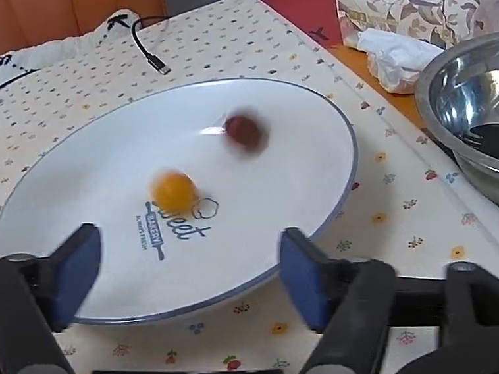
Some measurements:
[request] To slide the small orange fruit at (172, 188) to the horizontal centre of the photo, which way should it move, left or right?
[reply] right
[request] Cutting the print down the middle and keeping only the left piece, would you still have most of the small orange fruit at (172, 188)?
[reply] yes
